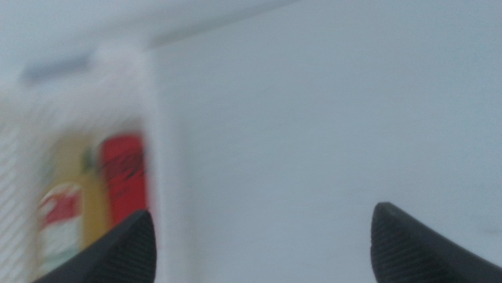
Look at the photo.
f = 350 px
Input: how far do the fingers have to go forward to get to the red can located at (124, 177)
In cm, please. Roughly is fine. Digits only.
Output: 26
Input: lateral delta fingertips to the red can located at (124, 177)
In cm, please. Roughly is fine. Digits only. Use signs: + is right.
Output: -15
